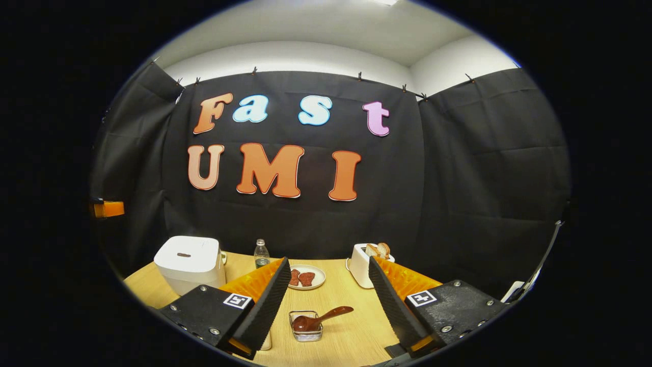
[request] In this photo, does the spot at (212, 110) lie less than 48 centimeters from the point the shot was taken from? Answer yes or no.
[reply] no
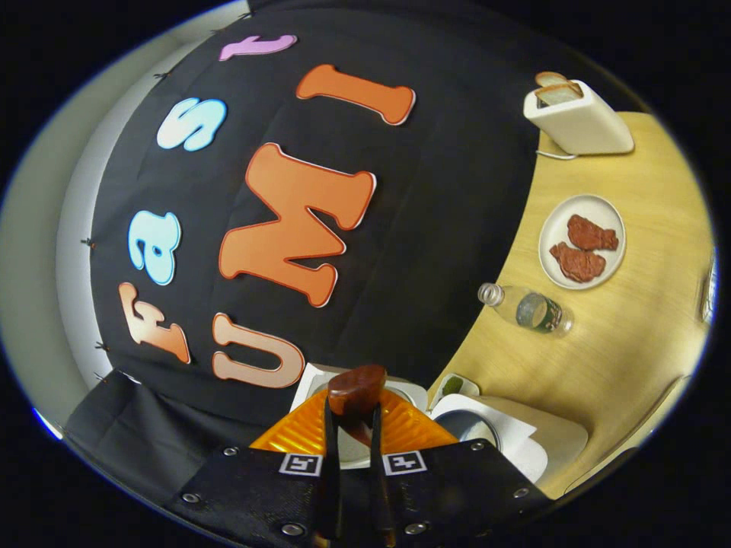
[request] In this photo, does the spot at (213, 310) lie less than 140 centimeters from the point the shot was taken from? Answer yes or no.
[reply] yes
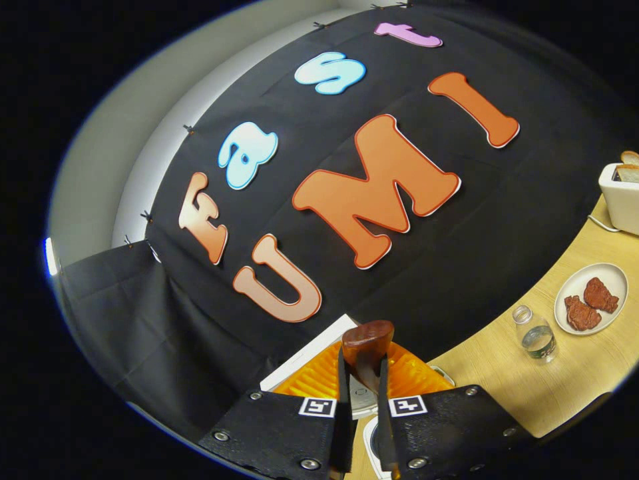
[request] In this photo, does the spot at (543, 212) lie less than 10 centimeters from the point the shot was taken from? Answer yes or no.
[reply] no
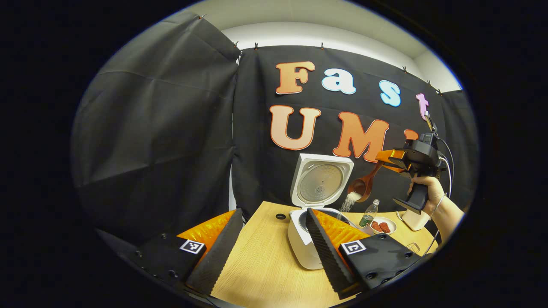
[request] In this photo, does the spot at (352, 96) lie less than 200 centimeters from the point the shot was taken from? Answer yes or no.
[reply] yes
